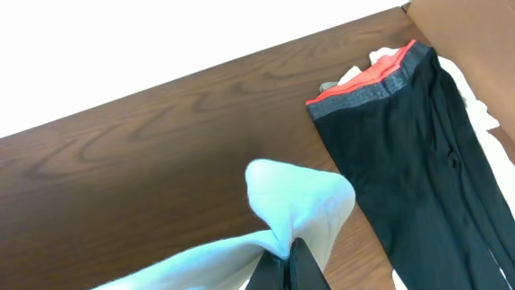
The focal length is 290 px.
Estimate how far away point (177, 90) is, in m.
0.62
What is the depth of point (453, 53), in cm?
62.0
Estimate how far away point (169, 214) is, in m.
0.52
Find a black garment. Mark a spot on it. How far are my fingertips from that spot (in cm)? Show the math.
Where the fingertips would meet: at (283, 262), depth ≈ 9.5 cm
Black garment: at (395, 127), depth ≈ 55.0 cm
Ahead = object depth − fingertip depth = 55.0 − 9.5 = 45.5 cm
Right of the fingertips ≈ 21.2 cm
Down from the fingertips ≈ -8.9 cm
Distance = √(ahead² + right² + down²) = √(45.5² + 21.2² + (-8.9)²) = 51.0 cm
